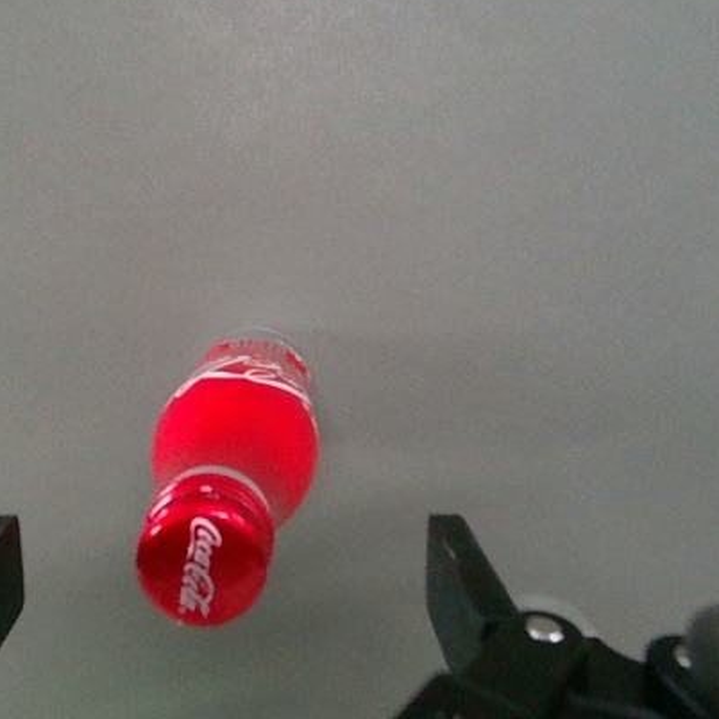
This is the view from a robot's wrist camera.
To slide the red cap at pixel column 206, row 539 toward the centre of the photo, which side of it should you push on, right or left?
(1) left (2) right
1
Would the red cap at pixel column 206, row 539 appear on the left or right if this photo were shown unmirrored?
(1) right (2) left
2
